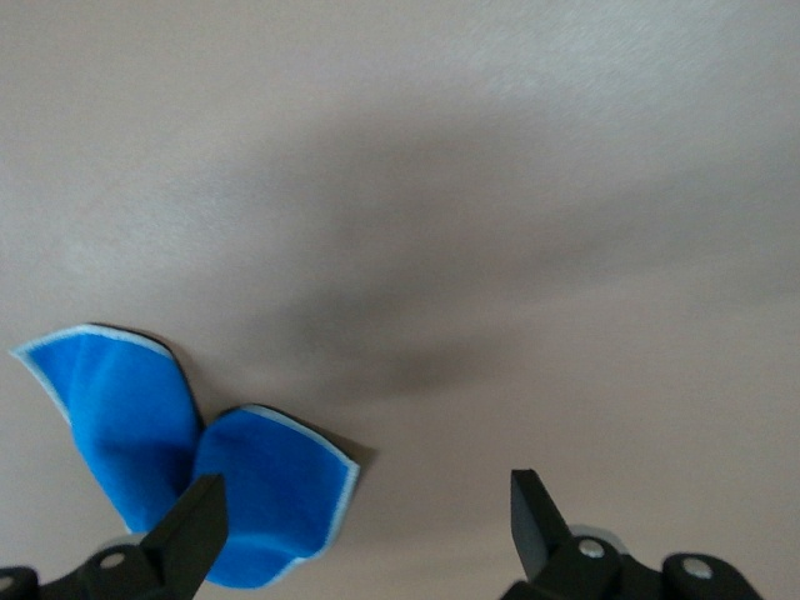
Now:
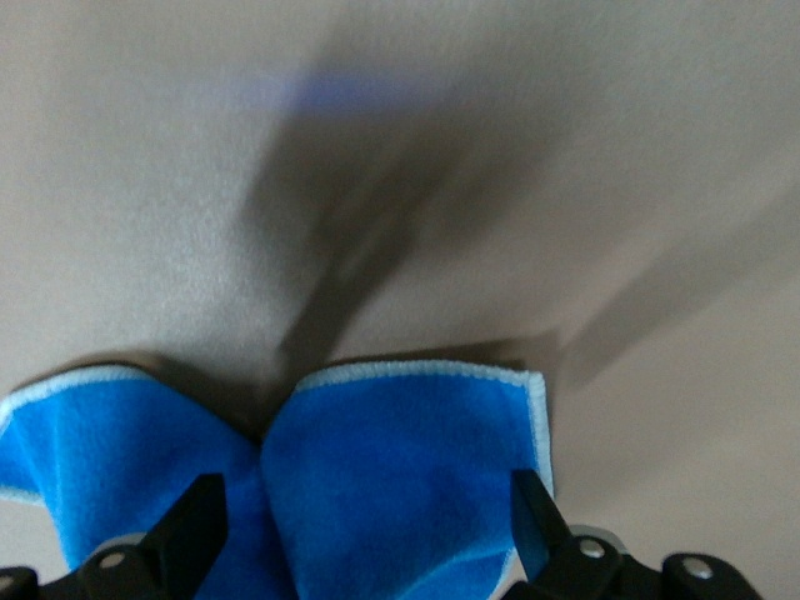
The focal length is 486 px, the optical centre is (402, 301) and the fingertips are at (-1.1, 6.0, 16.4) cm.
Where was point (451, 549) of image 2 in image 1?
[267, 528]
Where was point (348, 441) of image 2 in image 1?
[251, 448]
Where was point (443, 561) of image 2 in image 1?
[261, 531]
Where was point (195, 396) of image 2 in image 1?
[188, 384]
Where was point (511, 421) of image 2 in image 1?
[333, 483]
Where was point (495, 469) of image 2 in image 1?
[312, 505]
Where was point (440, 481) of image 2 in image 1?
[283, 492]
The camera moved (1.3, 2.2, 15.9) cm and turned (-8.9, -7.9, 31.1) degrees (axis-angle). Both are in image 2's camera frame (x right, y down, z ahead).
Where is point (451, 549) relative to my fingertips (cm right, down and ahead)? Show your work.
Same point in image 1: (267, 528)
Lens distortion: small
With the camera's turn undone = (267, 528) rotated by (8.9, 7.9, -31.1) degrees = (446, 459)
Shift in y = 459 - 549 = -90 px
Pixels from centre = 459 - 301 = 158 px
Depth = (focal length * move down - pixels from centre * move ahead) / shift = (486 * 2.2 - 158 * 15.9) / (-90) = (1069.2 - 2512.2) / (-90) = -1443 / (-90) = 16.0 cm
Right of the camera = (x - centre x) * depth / focal length = (451 - 402) * 16.0 / 486 = 1.6 cm
Down from the camera = (y - centre y) * depth / focal length = (549 - 301) * 16.0 / 486 = 8.2 cm
Offset = (right, down, depth) - fingertips = (1.6, 8.2, 16.0) - (-1.1, 6.0, 16.4) = (2.7, 2.2, -0.4) cm
Would closing now pinch that exact spot? no
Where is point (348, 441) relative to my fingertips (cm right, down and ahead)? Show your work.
Same point in image 1: (251, 448)
Lens distortion: small
With the camera's turn undone = (251, 448) rotated by (8.9, 7.9, -31.1) degrees = (395, 405)
Shift in x = 395 - 348 = 47 px
Pixels from centre = 395 - 402 = -7 px
Depth = (focal length * move right - pixels from centre * move ahead) / shift = (486 * 1.3 - (-7) * 15.9) / 47 = (631.8 - (-111.3)) / 47 = 743.1 / 47 = 15.8 cm
Right of the camera = (x - centre x) * depth / focal length = (348 - 402) * 15.8 / 486 = -1.8 cm
Down from the camera = (y - centre y) * depth / focal length = (441 - 301) * 15.8 / 486 = 4.6 cm
Offset = (right, down, depth) - fingertips = (-1.8, 4.6, 15.8) - (-1.1, 6.0, 16.4) = (-0.7, -1.4, -0.6) cm
Would closing now pinch that exact spot? maybe
